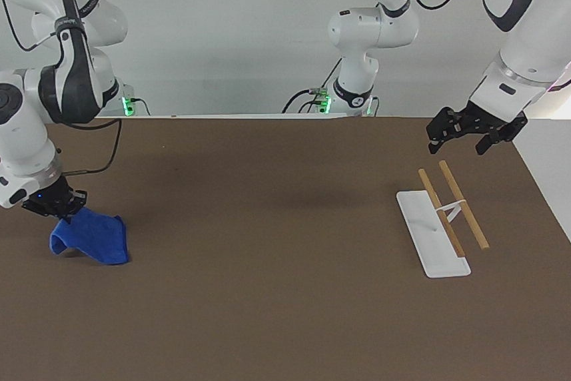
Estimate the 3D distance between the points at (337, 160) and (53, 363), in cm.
86.1
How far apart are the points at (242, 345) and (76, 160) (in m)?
0.676
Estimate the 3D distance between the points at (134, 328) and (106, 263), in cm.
17.0
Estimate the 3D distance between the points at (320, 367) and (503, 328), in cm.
41.8
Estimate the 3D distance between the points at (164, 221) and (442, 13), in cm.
147.8
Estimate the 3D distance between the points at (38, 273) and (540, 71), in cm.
100.3
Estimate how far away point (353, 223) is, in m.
1.034
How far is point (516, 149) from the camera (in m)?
1.194
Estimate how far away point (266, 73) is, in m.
1.889
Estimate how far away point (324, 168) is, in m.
1.140
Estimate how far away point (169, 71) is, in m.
1.852
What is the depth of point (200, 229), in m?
1.015
